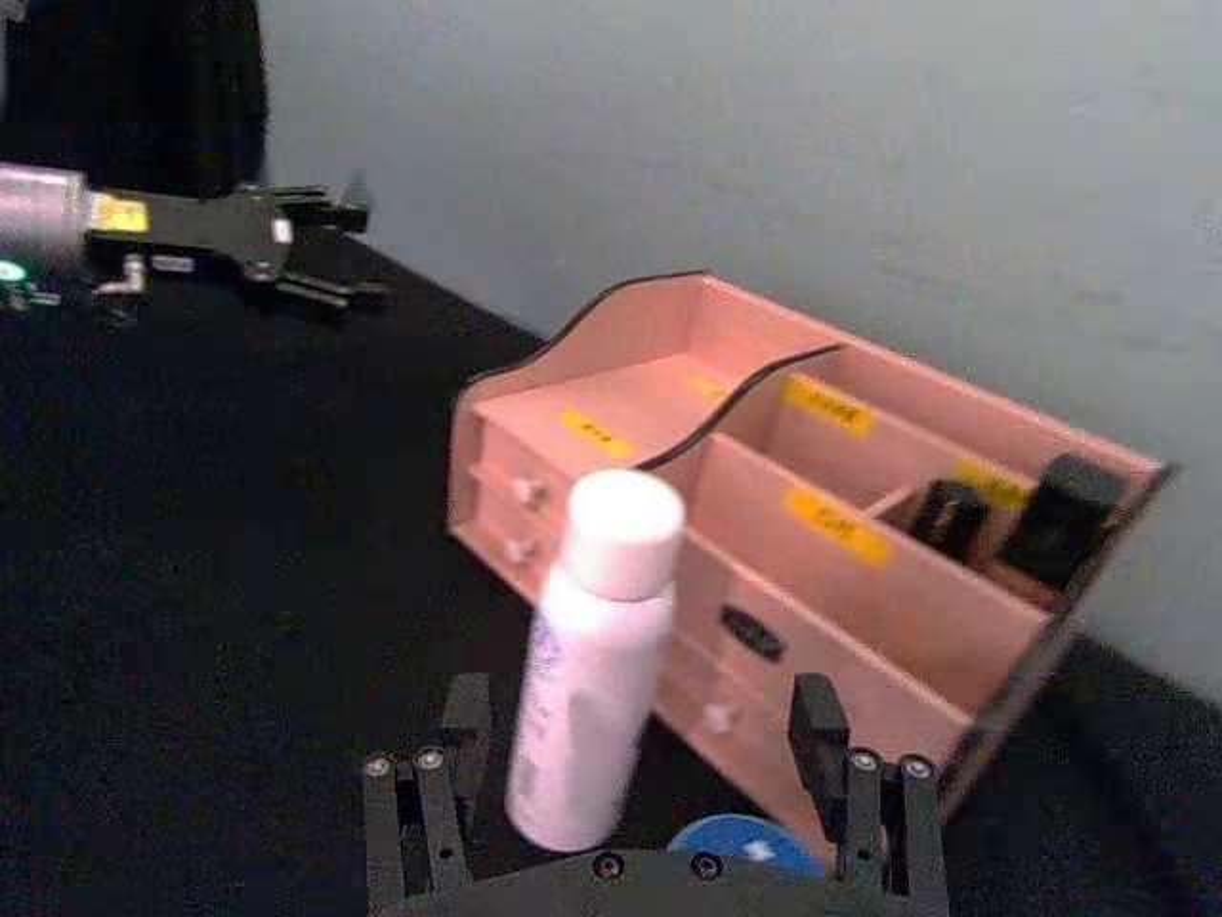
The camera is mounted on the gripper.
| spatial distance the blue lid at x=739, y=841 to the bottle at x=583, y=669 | 2.8 inches |
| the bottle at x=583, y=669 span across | 1.7 inches |
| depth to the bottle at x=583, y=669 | 9.1 inches |
